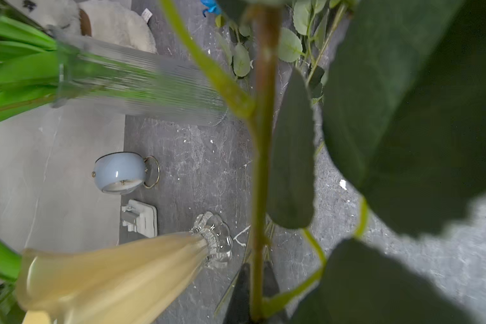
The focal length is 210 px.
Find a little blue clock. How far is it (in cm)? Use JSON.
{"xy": [120, 172], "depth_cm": 39.6}
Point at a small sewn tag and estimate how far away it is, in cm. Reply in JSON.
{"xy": [147, 13], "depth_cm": 43.8}
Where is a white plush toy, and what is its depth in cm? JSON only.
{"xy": [110, 23], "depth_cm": 36.8}
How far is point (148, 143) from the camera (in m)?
0.47
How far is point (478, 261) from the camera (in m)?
0.19
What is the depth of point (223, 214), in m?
0.36
